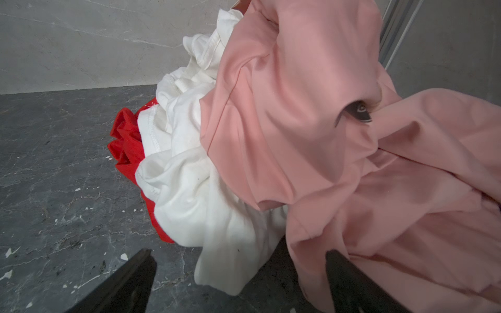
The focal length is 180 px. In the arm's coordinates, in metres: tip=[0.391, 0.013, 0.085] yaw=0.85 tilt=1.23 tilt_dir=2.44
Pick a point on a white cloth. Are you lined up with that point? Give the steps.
White cloth: pixel (202, 215)
Going straight down, the gripper lands at: (242, 278)
Gap right in the image: about -0.028 m
Gap up in the image: about 0.034 m
Image right, in the arm's axes = (cos(yaw), sin(yaw)) = (cos(0.85), sin(0.85)) = (0.660, 0.751)
Image up, in the arm's axes = (-sin(yaw), cos(yaw)) = (-0.751, 0.660)
Move = gap right * image right + gap up * image up = -0.028 * (0.660, 0.751) + 0.034 * (-0.751, 0.660) = (-0.044, 0.001) m
Goal = tip + move = (0.391, 0.013) + (-0.044, 0.001) = (0.347, 0.014) m
Distance to move = sqrt((-0.044)^2 + 0.001^2) = 0.044 m
Lined up (within 0.02 m)? 0.044 >= 0.02, so no
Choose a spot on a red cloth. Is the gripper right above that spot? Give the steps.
Red cloth: pixel (126, 148)
Going straight down, the gripper lands at: (242, 278)
Gap right in the image: about -0.127 m
Gap up in the image: about 0.115 m
Image right, in the arm's axes = (cos(yaw), sin(yaw)) = (cos(0.85), sin(0.85)) = (0.660, 0.751)
Image up, in the arm's axes = (-sin(yaw), cos(yaw)) = (-0.751, 0.660)
Move = gap right * image right + gap up * image up = -0.127 * (0.660, 0.751) + 0.115 * (-0.751, 0.660) = (-0.170, -0.019) m
Goal = tip + move = (0.391, 0.013) + (-0.170, -0.019) = (0.221, -0.006) m
Distance to move = sqrt((-0.170)^2 + (-0.019)^2) = 0.171 m
Lined up (within 0.02 m)? 0.171 >= 0.02, so no
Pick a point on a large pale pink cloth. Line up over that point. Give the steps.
Large pale pink cloth: pixel (388, 187)
Going straight down, the gripper lands at: (242, 278)
Gap right in the image: about 0.127 m
Gap up in the image: about 0.054 m
Image right, in the arm's axes = (cos(yaw), sin(yaw)) = (cos(0.85), sin(0.85)) = (0.660, 0.751)
Image up, in the arm's axes = (-sin(yaw), cos(yaw)) = (-0.751, 0.660)
Move = gap right * image right + gap up * image up = 0.127 * (0.660, 0.751) + 0.054 * (-0.751, 0.660) = (0.043, 0.131) m
Goal = tip + move = (0.391, 0.013) + (0.043, 0.131) = (0.434, 0.144) m
Distance to move = sqrt(0.043^2 + 0.131^2) = 0.138 m
Lined up to begin with (within 0.02 m)? 0.138 >= 0.02, so no
